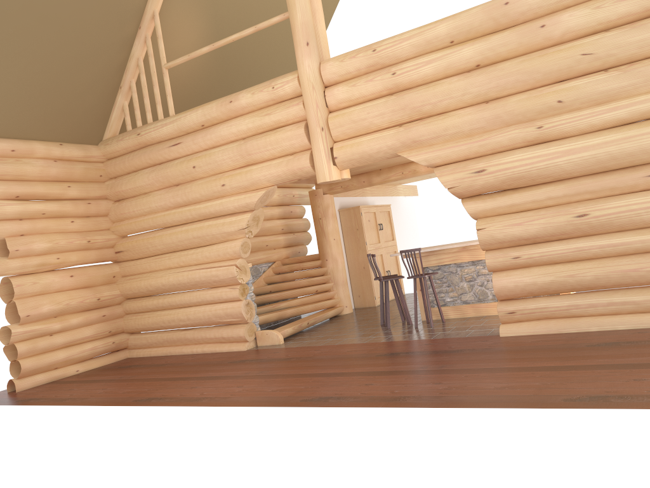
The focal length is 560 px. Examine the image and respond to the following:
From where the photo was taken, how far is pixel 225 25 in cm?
1256

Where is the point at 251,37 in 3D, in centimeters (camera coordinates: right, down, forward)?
(-176, -491, 1339)

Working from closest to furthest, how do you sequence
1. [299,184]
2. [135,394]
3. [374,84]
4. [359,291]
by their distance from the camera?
[135,394] < [374,84] < [359,291] < [299,184]

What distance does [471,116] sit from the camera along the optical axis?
25.3 feet

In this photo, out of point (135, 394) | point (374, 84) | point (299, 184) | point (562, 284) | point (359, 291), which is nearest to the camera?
point (562, 284)

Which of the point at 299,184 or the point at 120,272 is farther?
the point at 299,184

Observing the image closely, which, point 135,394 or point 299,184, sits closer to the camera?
point 135,394

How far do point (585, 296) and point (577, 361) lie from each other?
1634 millimetres

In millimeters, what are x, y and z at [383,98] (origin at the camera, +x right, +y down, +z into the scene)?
(875, -2161, 8385)

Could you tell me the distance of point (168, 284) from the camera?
10715mm

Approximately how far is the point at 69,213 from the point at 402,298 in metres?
6.45

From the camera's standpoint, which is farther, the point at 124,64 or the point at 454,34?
the point at 124,64

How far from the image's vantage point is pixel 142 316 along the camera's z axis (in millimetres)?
11295

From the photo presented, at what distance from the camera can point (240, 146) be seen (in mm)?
9695

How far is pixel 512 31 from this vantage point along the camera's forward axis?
743 cm

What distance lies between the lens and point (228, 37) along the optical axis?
9.89 m

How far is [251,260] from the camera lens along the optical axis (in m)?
12.4

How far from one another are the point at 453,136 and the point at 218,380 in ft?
15.5

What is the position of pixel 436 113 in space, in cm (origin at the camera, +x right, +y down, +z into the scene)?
(160, -187, 807)

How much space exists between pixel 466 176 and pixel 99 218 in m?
7.45

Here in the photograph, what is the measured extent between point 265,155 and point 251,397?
175 inches

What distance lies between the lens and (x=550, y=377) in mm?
5435

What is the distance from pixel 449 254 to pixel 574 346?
3499mm
